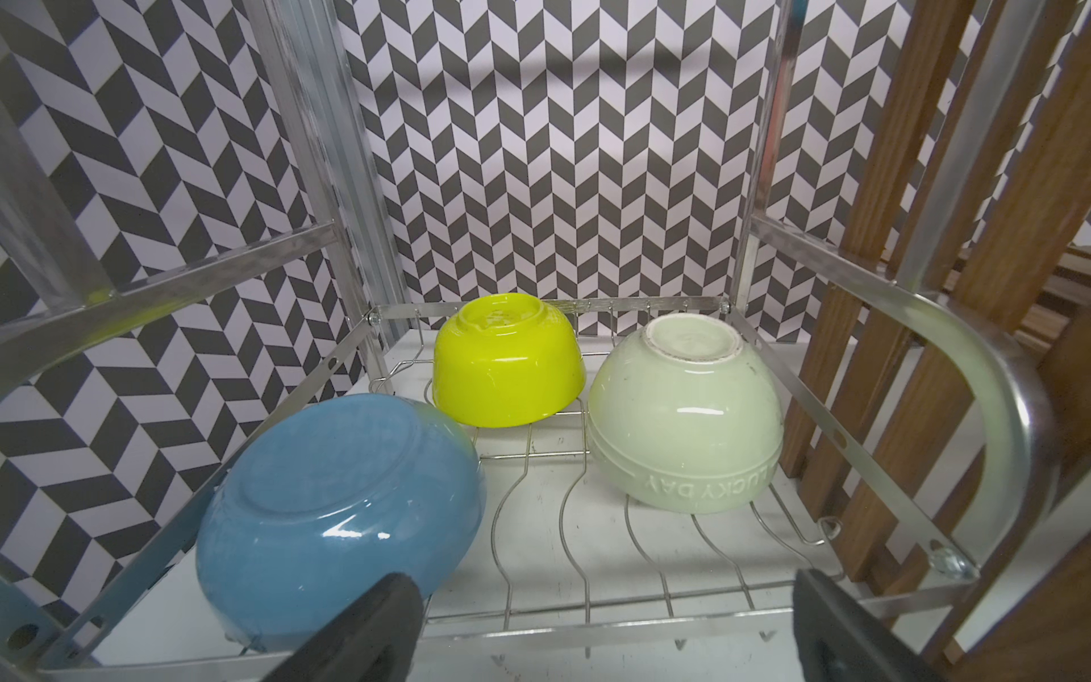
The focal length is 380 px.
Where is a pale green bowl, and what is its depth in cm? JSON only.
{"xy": [683, 406], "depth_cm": 19.1}
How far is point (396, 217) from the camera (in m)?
0.438
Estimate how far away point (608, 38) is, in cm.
34.1
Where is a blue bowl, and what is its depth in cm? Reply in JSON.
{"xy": [350, 498], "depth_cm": 15.5}
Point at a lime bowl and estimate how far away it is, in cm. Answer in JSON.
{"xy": [509, 375], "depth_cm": 25.2}
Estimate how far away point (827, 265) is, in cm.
20.7
